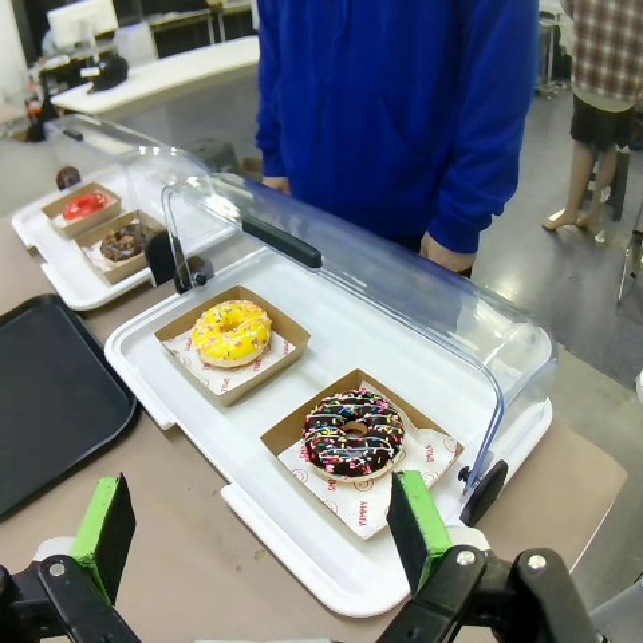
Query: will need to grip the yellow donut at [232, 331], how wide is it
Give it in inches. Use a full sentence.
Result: Measured across, the yellow donut at [232, 331] comes to 3.5 in.
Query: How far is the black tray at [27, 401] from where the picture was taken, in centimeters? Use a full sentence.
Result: Measured from the camera, the black tray at [27, 401] is 54.8 cm away.
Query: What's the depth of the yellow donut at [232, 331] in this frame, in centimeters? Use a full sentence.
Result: The camera sees the yellow donut at [232, 331] at a depth of 54.7 cm.
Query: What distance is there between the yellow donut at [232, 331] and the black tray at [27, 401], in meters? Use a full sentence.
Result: The real-world distance between the yellow donut at [232, 331] and the black tray at [27, 401] is approximately 0.282 m.
